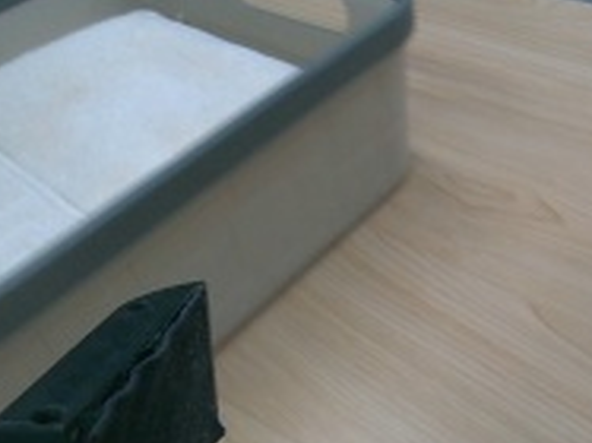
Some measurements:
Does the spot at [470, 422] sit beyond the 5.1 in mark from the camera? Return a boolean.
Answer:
True
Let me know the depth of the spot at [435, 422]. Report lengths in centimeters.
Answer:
About 22.8 cm
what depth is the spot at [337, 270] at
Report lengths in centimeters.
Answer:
About 29.3 cm
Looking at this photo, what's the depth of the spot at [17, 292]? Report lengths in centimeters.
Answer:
About 19.5 cm
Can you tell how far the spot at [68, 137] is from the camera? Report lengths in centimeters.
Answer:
About 30.6 cm
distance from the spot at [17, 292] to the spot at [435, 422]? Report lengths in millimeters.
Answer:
About 133 mm
